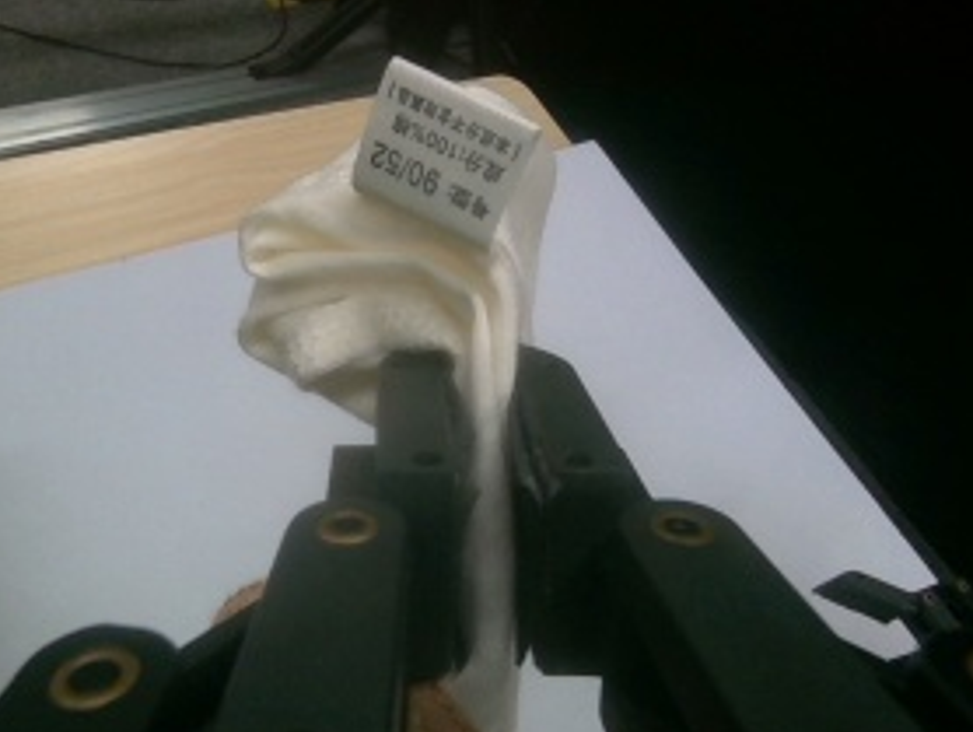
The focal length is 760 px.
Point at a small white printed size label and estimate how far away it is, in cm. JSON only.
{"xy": [446, 145], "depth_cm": 10.1}
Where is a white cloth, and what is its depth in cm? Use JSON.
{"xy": [372, 285], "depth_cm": 10.9}
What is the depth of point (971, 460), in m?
0.86
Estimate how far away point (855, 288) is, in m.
0.93
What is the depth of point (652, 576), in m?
0.07
